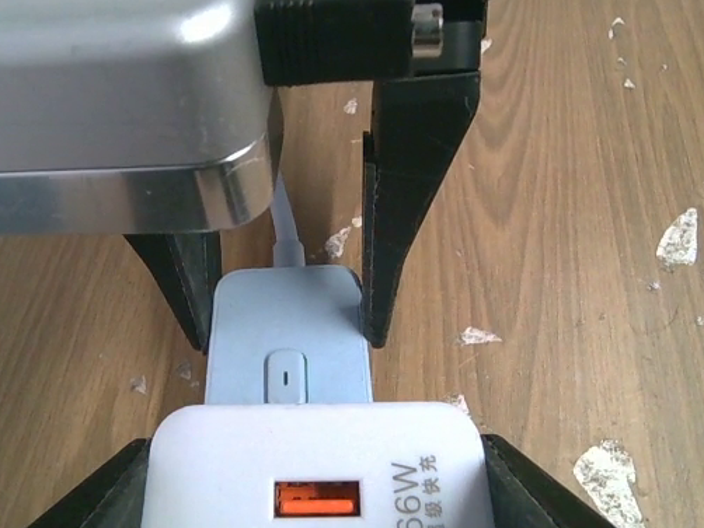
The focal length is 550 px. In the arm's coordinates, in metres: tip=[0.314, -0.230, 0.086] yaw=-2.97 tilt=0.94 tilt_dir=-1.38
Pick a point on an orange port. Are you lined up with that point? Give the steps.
Orange port: at (298, 499)
Going straight down, the gripper lands at: (320, 471)
Error right in the picture ≈ -0.003 m
Error up in the picture ≈ -0.006 m
Picture right, in the arm's axes = (cos(yaw), sin(yaw)) = (cos(-2.97), sin(-2.97)) = (-0.985, -0.171)
Picture up, in the arm's axes = (-sin(yaw), cos(yaw)) = (0.171, -0.985)
Move = error right × picture right + error up × picture up = -0.003 × (-0.985, -0.171) + (-0.006) × (0.171, -0.985) = (0.002, 0.006) m
Goal = tip + move = (0.314, -0.230) + (0.002, 0.006) = (0.316, -0.224) m
Distance to move = √(0.002² + 0.006²) = 0.006 m
Lined up (within 0.02 m)? 0.006 < 0.02, so yes
